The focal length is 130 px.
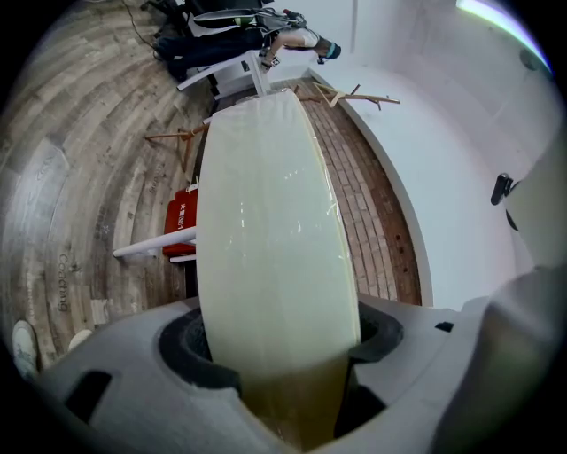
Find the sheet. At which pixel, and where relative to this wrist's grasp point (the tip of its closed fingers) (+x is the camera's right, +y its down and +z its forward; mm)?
(265, 249), offset (-17, -41, -41)

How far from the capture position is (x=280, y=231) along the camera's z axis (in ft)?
0.229

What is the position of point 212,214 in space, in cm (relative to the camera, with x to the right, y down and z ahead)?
(-4.4, -0.7, 7.7)

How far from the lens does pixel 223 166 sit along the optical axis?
85 mm

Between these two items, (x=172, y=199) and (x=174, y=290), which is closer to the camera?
(x=174, y=290)

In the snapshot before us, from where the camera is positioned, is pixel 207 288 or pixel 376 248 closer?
pixel 207 288

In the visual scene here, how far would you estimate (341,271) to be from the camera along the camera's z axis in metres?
0.061

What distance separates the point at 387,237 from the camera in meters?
0.648

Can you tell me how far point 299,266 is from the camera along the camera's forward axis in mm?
64

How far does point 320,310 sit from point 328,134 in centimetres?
118.7

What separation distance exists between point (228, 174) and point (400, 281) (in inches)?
35.76

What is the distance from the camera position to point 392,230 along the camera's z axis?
652 mm

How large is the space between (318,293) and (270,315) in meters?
0.026

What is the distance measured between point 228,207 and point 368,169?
3.273 ft

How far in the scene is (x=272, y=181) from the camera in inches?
3.04

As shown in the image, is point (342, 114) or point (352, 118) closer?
point (352, 118)

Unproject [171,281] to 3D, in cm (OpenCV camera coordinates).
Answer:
(-67.3, 33.7, 63.0)

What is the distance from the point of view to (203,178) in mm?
85
